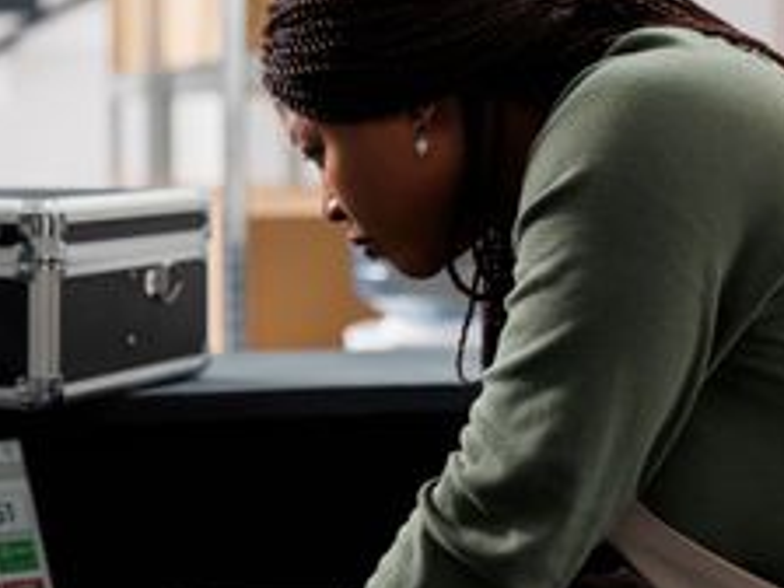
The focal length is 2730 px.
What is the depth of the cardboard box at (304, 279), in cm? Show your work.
Opposite edges: (298, 187), (298, 350)
Actual size: about 24.6 cm
Apparent size = 350 - 187 = 163 px
Depth = focal length * actual size / apparent size = 2730 * 24.6 / 163 = 412.0 cm
